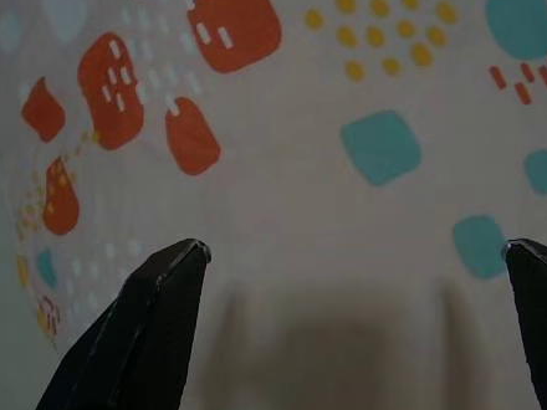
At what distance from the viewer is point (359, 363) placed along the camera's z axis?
0.18 m

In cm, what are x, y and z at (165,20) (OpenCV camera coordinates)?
(-4.3, -7.4, 20.7)

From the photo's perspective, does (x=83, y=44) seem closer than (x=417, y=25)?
No

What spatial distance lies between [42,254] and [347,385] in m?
0.16

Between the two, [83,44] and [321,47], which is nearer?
[321,47]

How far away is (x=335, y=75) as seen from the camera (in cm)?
18.7

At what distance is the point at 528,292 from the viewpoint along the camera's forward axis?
97mm

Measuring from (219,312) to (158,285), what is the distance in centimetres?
11.6

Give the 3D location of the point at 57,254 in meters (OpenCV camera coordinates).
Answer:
(-0.098, 0.022, 0.242)

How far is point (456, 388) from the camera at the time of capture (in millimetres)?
178

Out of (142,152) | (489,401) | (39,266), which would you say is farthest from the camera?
(39,266)

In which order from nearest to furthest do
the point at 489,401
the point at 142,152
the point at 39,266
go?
the point at 489,401 < the point at 142,152 < the point at 39,266

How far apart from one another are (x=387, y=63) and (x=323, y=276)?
82 mm

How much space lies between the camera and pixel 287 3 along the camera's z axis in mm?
192

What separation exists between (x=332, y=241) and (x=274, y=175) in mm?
33

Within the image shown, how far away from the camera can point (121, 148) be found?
0.22 meters

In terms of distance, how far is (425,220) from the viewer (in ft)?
0.59

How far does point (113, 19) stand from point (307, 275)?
0.14 m

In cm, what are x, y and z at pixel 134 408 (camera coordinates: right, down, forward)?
(-1.9, 2.9, 7.4)

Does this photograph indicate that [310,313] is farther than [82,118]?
No

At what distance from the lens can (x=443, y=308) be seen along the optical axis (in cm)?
17.8

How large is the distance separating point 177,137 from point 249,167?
0.03 meters

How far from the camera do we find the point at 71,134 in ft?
0.77
